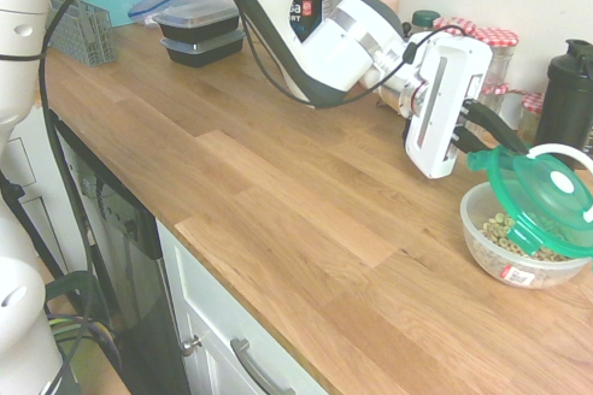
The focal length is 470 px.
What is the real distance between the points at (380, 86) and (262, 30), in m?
0.216
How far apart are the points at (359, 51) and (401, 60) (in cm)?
6.2
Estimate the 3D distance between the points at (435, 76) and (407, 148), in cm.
12.3
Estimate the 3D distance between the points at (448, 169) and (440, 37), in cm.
18.8
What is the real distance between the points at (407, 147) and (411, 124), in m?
0.037
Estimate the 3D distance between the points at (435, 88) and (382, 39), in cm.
9.9
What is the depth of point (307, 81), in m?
0.630
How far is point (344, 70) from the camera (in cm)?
64.4
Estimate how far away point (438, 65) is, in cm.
62.5
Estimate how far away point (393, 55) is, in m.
0.681
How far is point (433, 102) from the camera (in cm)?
64.4
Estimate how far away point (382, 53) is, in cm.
67.4
